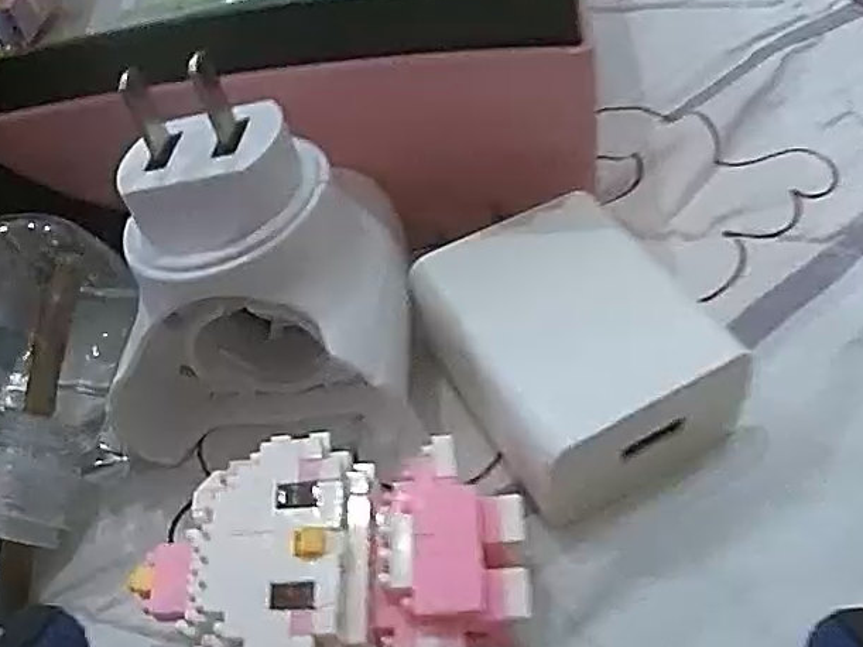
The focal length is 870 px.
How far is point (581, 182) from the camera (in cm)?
17.2
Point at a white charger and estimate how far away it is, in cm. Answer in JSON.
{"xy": [586, 365], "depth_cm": 13.6}
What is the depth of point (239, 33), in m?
0.150
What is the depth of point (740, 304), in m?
0.164
